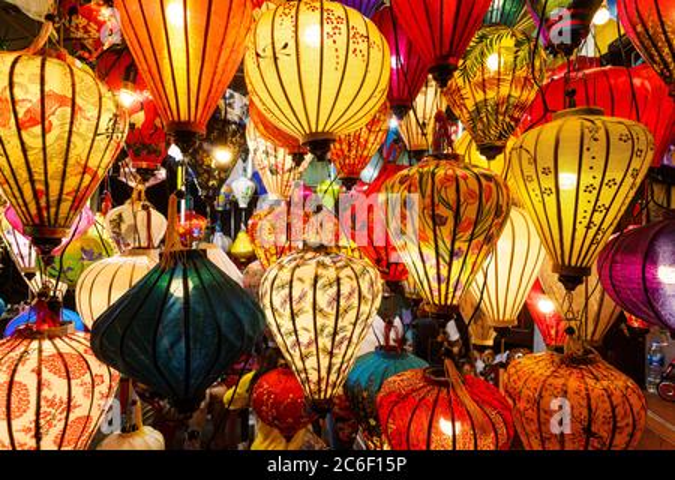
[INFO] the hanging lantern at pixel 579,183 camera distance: 5 ft
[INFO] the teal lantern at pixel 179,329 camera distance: 5 ft
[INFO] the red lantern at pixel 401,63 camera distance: 6 ft
